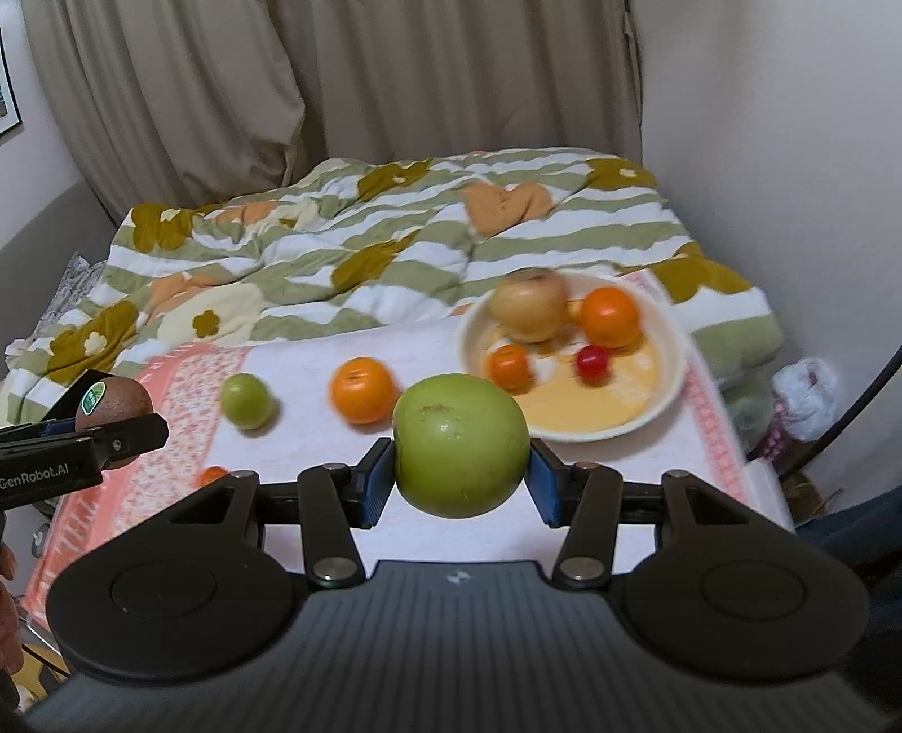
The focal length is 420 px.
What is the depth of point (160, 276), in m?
0.944
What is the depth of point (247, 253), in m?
0.980
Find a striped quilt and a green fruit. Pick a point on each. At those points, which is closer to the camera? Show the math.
Striped quilt: at (204, 281), depth ≈ 91.6 cm
Green fruit: at (461, 436), depth ≈ 11.6 cm
Comparison: 11.6 < 91.6
Closer: green fruit
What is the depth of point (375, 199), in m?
1.110
